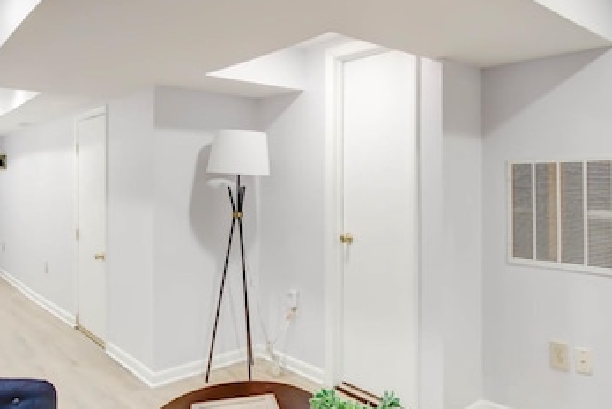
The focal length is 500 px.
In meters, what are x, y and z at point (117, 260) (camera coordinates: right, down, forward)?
(-1.39, 0.41, 3.80)

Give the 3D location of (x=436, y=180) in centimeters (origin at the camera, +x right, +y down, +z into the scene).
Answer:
(67, -12, 250)

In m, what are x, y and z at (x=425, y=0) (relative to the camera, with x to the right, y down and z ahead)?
(0.42, -0.70, 1.69)

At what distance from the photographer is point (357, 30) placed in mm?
2023

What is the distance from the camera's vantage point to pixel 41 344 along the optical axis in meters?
4.26

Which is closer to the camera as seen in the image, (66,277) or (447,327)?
(447,327)

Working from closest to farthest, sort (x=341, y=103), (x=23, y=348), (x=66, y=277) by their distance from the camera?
(x=341, y=103) → (x=23, y=348) → (x=66, y=277)

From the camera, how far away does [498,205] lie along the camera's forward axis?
261 centimetres

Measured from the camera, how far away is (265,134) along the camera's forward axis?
3.40 m

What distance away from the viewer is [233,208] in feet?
11.6

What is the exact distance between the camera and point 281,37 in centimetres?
217

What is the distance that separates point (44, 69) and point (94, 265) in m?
2.02

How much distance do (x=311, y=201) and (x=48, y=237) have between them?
360 centimetres

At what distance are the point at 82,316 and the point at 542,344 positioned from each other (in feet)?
12.7

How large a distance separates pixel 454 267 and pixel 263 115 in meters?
1.88

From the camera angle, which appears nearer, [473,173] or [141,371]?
[473,173]

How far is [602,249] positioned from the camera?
2.22m

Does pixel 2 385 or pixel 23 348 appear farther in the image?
pixel 23 348

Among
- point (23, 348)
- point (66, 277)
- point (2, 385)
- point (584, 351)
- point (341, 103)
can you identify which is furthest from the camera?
point (66, 277)

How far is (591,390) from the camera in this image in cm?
229

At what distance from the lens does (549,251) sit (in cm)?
241

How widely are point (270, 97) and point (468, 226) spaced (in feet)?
5.76

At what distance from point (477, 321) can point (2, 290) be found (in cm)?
600
